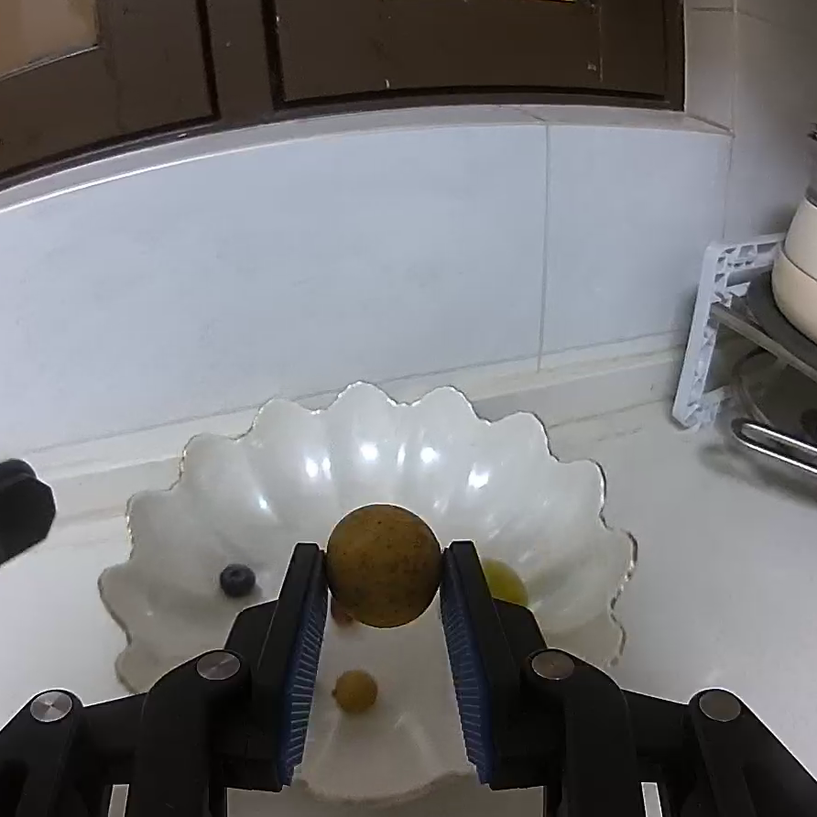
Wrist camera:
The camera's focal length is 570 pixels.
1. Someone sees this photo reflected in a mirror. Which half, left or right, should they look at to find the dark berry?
Right
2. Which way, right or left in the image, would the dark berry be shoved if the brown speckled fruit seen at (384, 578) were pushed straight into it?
Left
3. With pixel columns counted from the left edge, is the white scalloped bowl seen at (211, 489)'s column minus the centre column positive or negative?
Negative
